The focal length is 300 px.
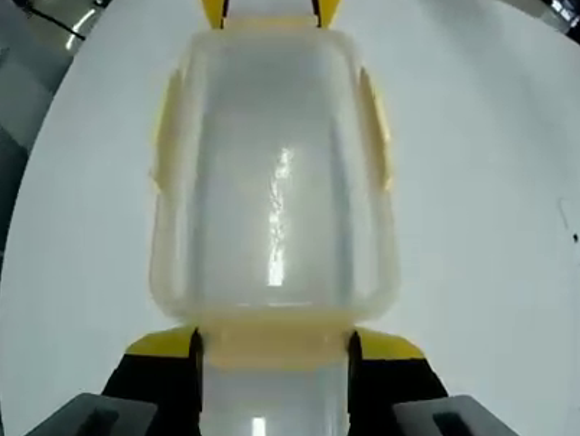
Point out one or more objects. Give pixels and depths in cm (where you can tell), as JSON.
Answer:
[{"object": "white table", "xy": [489, 207], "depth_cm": 23.6}, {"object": "clear plastic food container", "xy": [273, 178]}]

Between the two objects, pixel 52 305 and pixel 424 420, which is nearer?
pixel 424 420

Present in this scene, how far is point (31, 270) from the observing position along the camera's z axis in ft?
0.611

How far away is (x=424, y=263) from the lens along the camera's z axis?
216mm

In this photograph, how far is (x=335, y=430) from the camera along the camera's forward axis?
17.3 centimetres

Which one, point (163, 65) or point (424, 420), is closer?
point (424, 420)

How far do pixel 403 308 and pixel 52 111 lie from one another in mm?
374

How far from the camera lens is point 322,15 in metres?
0.163

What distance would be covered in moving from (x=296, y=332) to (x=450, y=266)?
15.8 centimetres

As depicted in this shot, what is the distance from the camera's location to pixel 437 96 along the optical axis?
274 millimetres

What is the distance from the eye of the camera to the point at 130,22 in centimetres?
28.6

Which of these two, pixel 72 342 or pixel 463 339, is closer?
pixel 72 342

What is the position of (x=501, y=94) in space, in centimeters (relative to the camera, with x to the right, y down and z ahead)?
(26.5, -14.5, 29.0)

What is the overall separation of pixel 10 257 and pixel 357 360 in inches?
11.22

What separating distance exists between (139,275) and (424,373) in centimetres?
19.0

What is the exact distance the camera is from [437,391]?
69 millimetres

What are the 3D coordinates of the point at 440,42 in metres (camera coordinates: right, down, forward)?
(0.197, -0.217, 0.309)

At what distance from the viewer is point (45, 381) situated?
0.159m
